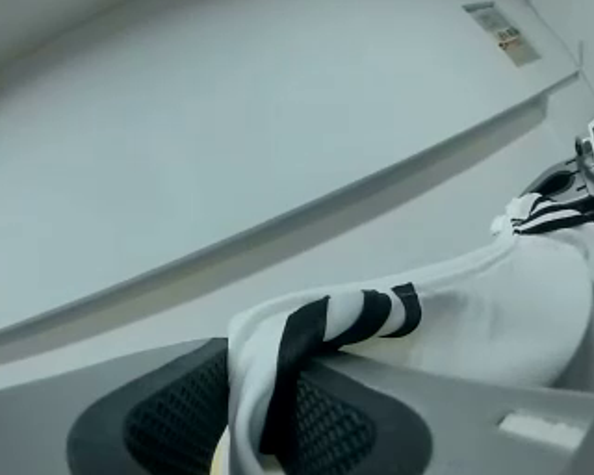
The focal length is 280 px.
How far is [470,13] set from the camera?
1.443m

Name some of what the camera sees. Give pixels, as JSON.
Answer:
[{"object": "cloth", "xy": [275, 431]}]

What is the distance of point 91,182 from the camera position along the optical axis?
1001 millimetres

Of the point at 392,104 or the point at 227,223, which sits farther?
the point at 392,104

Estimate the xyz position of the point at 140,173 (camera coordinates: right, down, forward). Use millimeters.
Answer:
(-651, -257, 1032)

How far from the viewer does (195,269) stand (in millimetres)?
1123

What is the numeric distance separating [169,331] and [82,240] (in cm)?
53.1

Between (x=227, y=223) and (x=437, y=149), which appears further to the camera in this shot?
(x=437, y=149)

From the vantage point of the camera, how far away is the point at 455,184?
127.9cm

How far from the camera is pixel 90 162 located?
1013mm

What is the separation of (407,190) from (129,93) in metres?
1.394

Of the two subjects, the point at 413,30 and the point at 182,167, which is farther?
the point at 413,30

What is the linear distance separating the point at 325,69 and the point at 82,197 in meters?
1.273

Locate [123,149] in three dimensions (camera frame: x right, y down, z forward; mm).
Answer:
(-755, -375, 1037)

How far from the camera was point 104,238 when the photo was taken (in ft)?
3.213

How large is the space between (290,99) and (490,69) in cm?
124.7

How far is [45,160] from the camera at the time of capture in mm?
984

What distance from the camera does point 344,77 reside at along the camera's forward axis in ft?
3.942
